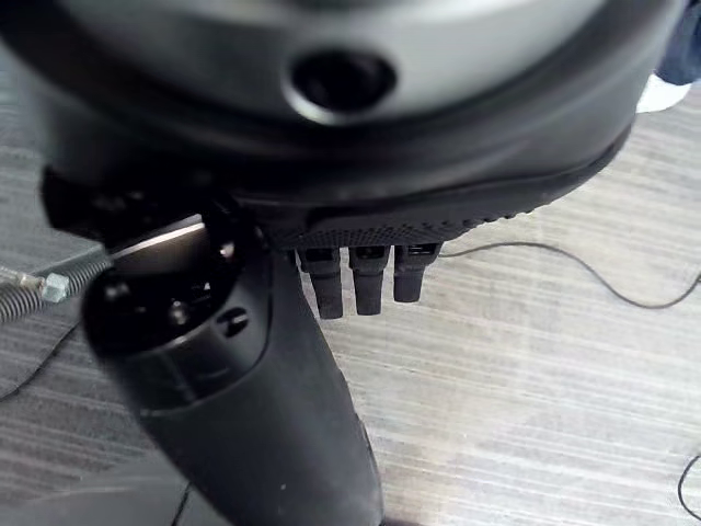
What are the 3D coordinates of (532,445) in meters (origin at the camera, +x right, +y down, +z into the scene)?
(0.368, 0.341, 0.666)

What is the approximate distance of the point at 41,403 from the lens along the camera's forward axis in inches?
26.47

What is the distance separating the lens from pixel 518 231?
2.337 feet

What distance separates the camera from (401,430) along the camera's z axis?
670 mm

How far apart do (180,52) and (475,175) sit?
0.044m

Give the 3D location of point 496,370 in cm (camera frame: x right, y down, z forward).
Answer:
(30.3, 19.7, 68.1)

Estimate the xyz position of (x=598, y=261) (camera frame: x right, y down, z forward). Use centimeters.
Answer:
(53.7, -2.9, 71.6)

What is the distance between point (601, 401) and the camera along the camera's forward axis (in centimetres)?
67.5

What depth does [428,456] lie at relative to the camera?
66.5 cm

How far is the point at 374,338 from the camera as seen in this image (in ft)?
2.260

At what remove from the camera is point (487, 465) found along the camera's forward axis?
0.663 metres

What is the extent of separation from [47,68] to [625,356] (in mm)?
913

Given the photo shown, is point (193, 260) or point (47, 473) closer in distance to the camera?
point (193, 260)

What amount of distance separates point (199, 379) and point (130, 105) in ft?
0.118

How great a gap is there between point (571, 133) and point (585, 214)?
829 millimetres

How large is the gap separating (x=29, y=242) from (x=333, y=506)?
0.883m

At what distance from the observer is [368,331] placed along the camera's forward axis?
690 mm

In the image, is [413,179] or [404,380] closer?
[413,179]

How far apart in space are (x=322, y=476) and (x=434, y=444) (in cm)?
69.4

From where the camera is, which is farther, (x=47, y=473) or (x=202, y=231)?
(x=47, y=473)

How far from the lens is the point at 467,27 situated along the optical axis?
0.041m
